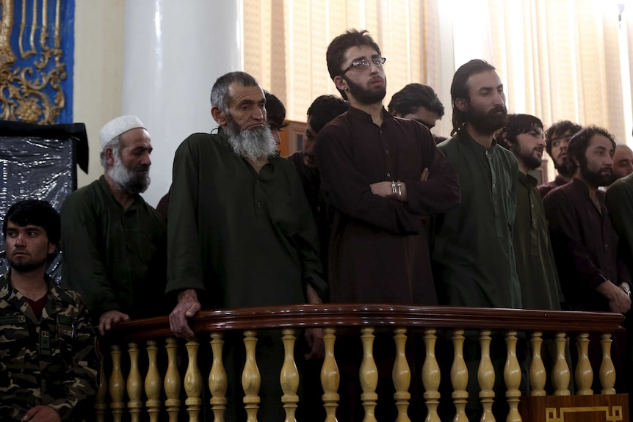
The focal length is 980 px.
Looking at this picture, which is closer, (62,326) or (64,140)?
(62,326)

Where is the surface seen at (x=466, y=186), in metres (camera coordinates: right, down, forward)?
(0.73, -0.12, 4.72)

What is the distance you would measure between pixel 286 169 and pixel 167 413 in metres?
1.21

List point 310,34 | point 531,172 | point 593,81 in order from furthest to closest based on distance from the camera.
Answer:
1. point 593,81
2. point 310,34
3. point 531,172

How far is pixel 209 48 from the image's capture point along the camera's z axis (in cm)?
635

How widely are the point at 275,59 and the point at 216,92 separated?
3208 millimetres

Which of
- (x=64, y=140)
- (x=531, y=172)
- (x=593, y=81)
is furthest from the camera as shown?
(x=593, y=81)

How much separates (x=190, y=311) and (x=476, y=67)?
2049 millimetres

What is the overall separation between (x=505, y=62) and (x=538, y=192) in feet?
13.9

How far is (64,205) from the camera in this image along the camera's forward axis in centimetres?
461

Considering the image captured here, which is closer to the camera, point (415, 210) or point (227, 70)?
point (415, 210)

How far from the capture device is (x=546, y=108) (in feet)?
30.8

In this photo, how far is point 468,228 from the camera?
4637 millimetres

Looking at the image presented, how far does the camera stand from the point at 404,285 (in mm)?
4227

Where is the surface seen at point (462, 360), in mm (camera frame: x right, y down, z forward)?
(599, 616, 4020)

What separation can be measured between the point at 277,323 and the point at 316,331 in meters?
0.29

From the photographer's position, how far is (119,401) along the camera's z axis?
13.8 feet

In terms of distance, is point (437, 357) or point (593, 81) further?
point (593, 81)

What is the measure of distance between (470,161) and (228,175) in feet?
4.09

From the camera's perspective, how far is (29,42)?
6621mm

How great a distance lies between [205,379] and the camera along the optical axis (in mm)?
4148

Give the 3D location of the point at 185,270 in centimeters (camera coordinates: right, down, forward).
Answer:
(-54, 25, 405)

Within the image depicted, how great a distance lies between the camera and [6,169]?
5.04 meters
